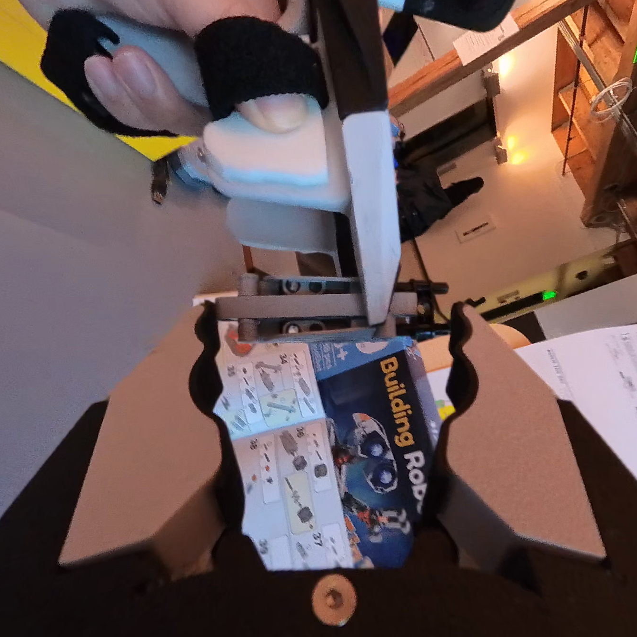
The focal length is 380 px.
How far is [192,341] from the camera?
0.360ft

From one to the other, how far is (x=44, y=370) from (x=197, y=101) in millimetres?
257

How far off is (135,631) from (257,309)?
0.094m

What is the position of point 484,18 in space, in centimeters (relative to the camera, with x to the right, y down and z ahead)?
(7.7, -13.8, 17.9)

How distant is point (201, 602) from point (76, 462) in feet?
0.135

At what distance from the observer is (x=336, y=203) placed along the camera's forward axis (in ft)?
0.410

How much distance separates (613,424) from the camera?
1.397 feet

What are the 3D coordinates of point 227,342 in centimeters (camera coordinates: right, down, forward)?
(-10.5, 2.9, 45.3)

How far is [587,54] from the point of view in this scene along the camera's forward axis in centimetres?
456.7

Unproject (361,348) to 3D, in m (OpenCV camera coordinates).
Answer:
(0.047, 0.034, 0.416)

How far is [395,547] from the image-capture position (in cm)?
33.7

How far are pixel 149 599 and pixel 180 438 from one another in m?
0.032

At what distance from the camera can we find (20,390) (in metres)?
0.289

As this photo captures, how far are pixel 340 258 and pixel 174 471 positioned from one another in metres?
0.109

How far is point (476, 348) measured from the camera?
102 mm

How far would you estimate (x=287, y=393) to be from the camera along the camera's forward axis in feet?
1.348

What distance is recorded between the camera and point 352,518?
36.6 centimetres

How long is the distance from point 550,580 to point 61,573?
0.072 m
